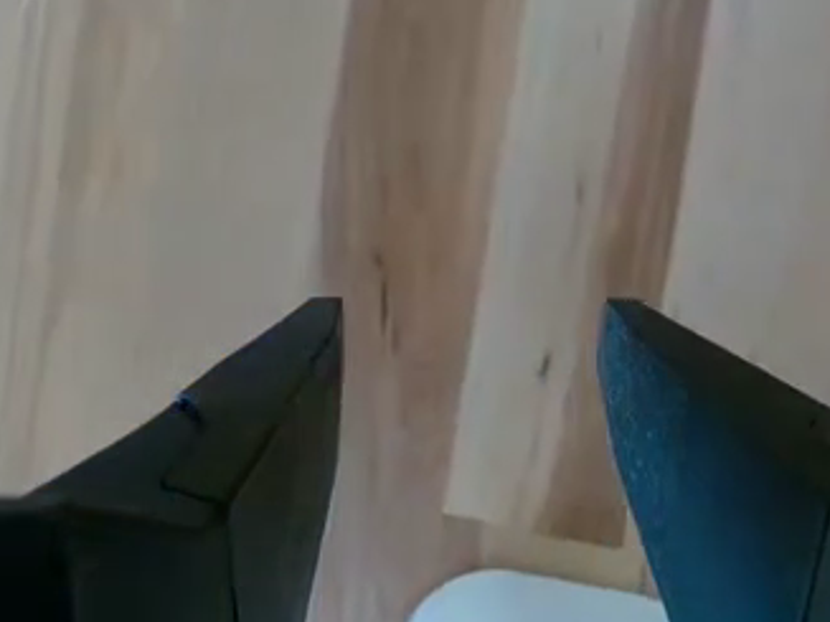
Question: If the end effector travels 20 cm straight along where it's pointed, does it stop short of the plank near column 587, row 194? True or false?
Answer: False.

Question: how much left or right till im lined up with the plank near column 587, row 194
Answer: 3.3 cm right to line up with the plank near column 587, row 194.

